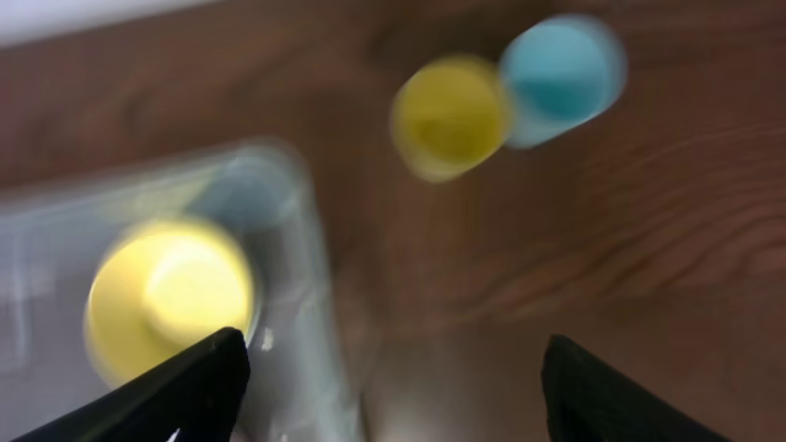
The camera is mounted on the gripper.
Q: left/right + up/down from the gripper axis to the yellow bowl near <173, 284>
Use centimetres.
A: 15.9 centimetres left, 9.3 centimetres down
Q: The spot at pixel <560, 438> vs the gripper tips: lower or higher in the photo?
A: lower
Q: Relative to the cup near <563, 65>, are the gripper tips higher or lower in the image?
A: lower
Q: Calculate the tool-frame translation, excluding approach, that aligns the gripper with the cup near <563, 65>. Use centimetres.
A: 12.7 centimetres right, 5.3 centimetres up
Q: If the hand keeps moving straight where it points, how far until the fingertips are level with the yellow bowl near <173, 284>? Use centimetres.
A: 17.1 centimetres
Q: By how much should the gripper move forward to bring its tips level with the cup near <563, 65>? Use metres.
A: 0.244 metres
